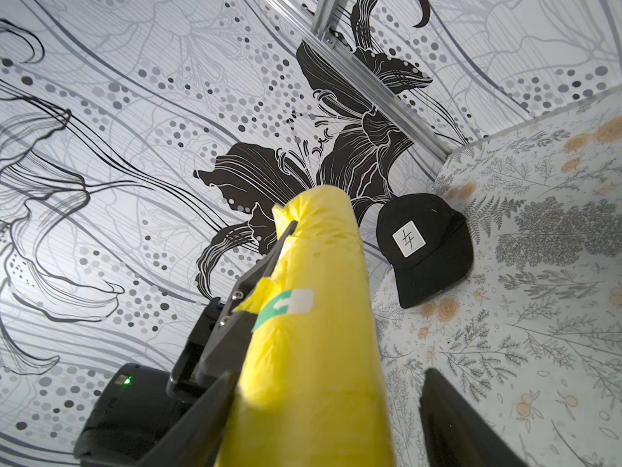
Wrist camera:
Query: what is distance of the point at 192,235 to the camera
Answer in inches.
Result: That's 22.8 in.
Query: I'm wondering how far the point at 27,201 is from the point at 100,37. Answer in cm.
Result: It's about 31.8 cm.
